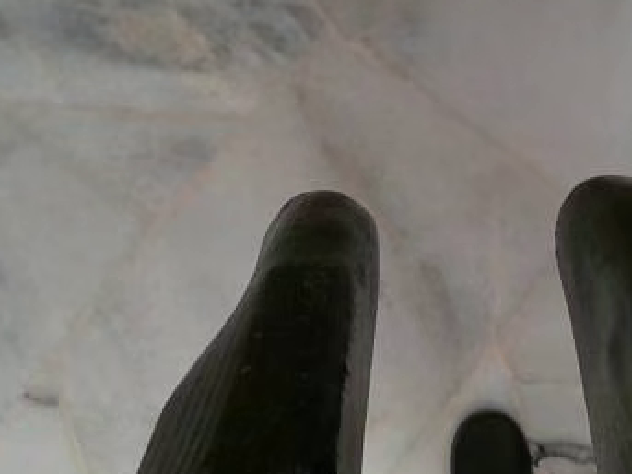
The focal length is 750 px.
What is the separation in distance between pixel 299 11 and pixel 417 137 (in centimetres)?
16.6

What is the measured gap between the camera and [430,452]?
2.137ft

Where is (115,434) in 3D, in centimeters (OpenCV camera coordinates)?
(-17.2, 17.2, 69.6)

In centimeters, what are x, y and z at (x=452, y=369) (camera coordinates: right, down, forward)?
(12.0, 11.7, 65.6)

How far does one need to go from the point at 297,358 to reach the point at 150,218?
661 millimetres

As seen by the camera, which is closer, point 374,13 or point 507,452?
point 507,452

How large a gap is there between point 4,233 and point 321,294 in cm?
71.6

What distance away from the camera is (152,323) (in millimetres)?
700

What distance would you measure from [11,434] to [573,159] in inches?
21.87

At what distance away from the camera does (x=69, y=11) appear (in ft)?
2.458

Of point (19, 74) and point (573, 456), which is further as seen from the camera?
point (19, 74)

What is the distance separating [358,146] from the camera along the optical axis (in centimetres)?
68.9

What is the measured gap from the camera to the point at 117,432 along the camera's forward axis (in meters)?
0.696

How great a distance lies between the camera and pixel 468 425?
64.5 centimetres

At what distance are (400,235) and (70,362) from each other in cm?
31.4

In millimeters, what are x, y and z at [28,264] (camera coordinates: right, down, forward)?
(-257, 24, 724)

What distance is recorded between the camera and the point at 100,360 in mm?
704

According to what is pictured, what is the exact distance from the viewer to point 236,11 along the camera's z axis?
0.720 metres

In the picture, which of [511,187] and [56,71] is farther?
[56,71]

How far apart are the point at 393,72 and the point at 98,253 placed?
315 mm

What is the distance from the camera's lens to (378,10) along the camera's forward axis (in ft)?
2.294
